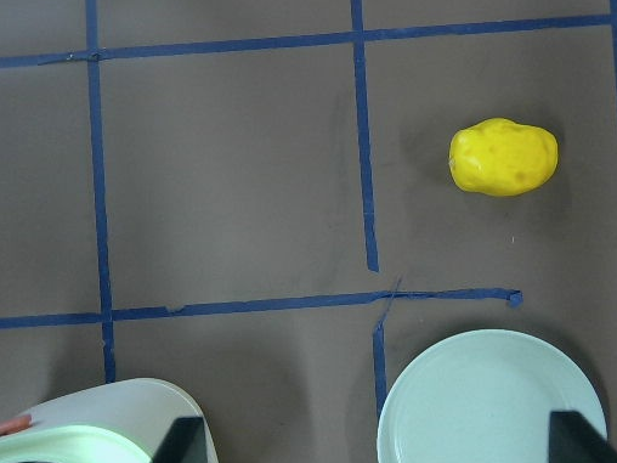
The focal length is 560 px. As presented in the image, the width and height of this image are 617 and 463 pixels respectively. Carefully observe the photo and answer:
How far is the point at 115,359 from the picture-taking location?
525 millimetres

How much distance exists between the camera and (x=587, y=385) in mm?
488

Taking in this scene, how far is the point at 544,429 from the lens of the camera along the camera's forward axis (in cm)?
50.0

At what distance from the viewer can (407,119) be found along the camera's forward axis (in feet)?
1.684

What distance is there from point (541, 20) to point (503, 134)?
135mm

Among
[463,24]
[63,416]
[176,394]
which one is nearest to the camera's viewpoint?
[63,416]

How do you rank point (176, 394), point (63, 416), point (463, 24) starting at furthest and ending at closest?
point (463, 24) > point (176, 394) > point (63, 416)

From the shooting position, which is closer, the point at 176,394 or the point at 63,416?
the point at 63,416

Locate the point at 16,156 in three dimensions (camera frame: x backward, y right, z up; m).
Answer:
(-0.528, -0.268, 0.069)

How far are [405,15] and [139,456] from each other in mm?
421

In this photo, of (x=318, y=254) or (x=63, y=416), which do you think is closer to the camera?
(x=63, y=416)

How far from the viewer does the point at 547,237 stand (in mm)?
508

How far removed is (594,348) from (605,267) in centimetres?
7.4

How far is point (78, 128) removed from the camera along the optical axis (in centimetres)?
52.6

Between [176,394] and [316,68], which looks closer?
[176,394]

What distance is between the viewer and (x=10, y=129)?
528mm

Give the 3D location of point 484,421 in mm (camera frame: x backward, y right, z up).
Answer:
(-504, 158, -171)

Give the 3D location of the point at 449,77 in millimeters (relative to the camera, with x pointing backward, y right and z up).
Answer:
(-511, 130, 142)

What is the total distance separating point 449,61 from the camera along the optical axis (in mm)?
511

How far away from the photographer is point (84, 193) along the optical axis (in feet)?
1.724

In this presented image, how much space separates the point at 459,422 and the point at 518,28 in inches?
14.27

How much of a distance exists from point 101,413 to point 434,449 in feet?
0.940

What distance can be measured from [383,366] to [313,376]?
6.4 centimetres
